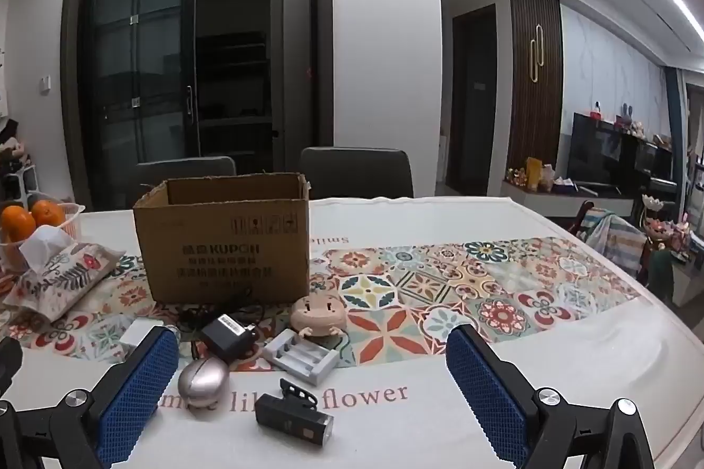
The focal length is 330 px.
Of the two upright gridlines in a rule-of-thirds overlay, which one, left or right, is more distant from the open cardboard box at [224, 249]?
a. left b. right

b

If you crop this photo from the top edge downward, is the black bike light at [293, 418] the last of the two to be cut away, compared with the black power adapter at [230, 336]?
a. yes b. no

a

